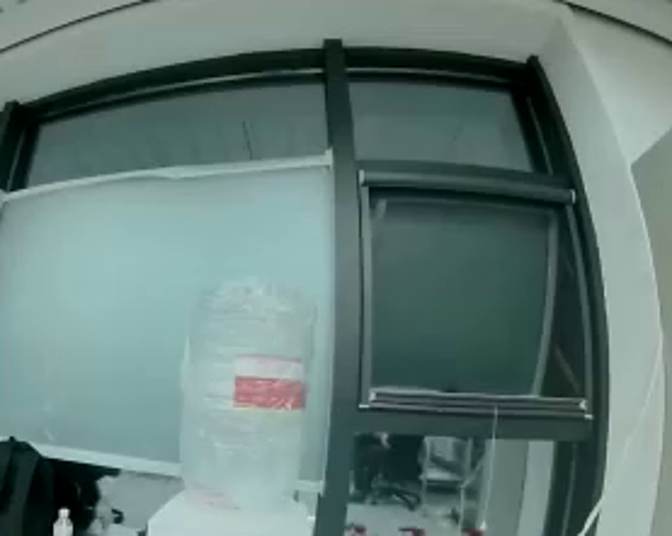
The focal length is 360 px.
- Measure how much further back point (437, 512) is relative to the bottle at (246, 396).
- 70 cm
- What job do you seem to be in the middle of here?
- It isn't clear from this view, since no gripper or action is visible, but it may involve the area around the water dispenser.
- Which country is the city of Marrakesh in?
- Morocco
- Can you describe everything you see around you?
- I'm looking up at a dark-framed window with pale blinds pulled down over parts of it. A large clear container with a red and white label stands upside down on a white base in front of it. Below the blind on the right, glass shows what looks like a room with a chair, and there are dark items at the lower left.
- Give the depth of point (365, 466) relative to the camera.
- 125 cm
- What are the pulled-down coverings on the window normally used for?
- They are normally used to block light and give privacy.
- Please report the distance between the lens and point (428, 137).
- 165 cm
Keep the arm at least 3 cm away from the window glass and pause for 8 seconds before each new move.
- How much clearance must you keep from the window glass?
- I must keep at least 3 cm away from the glass.
